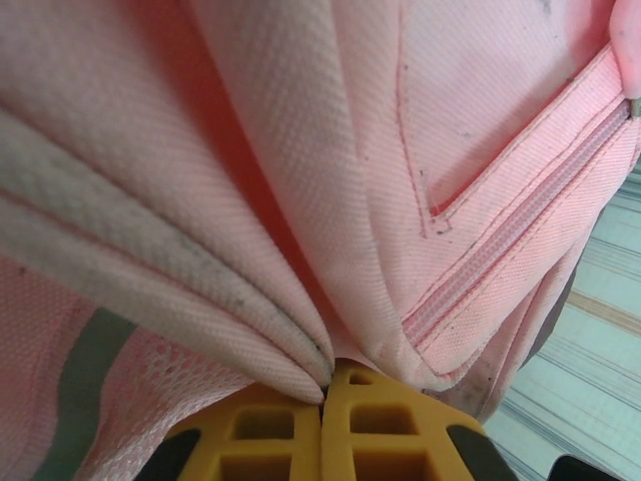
| lens-to-point (x=26, y=124) distance | 38 mm. |
| lens-to-point (x=433, y=436) distance | 61 mm. |
| lens-to-point (x=358, y=281) distance | 70 mm. |
| lens-to-point (x=591, y=441) distance | 597 mm. |
| lens-to-point (x=361, y=400) distance | 73 mm. |
| lens-to-point (x=621, y=272) distance | 662 mm. |
| point (x=26, y=124) ↔ point (x=361, y=400) distance | 66 mm. |
